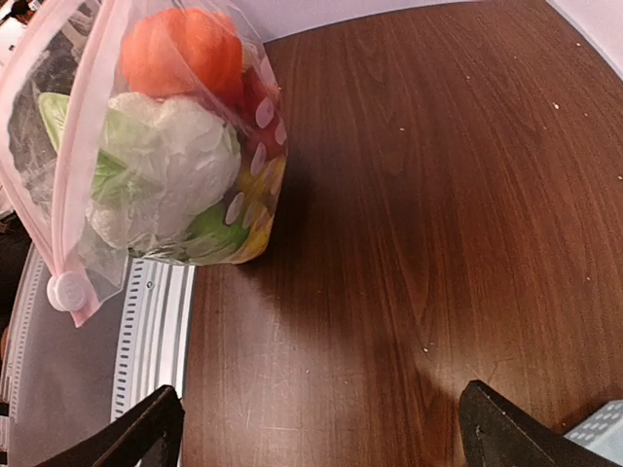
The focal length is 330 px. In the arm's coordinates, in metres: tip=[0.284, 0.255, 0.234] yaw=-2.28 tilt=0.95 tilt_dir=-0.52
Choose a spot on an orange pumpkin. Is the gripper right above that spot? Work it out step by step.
Orange pumpkin: pixel (176, 51)
Spot straight below the gripper: (382, 401)
Offset right in the image ~ -0.074 m
Offset up in the image ~ 0.175 m
Image right, in the arm's axes = (cos(yaw), sin(yaw)) = (cos(-2.28), sin(-2.28)) = (-0.651, -0.759)
Image up, in the arm's axes = (-sin(yaw), cos(yaw)) = (0.759, -0.651)
Move = offset right * image right + offset up * image up = -0.074 * (-0.651, -0.759) + 0.175 * (0.759, -0.651) = (0.181, -0.058) m
Target = tip + move = (0.284, 0.255) + (0.181, -0.058) = (0.465, 0.197) m
Length of the move = sqrt(0.181**2 + (-0.058)**2) = 0.190 m
Lined up (within 0.02 m)? 0.190 >= 0.02, so no
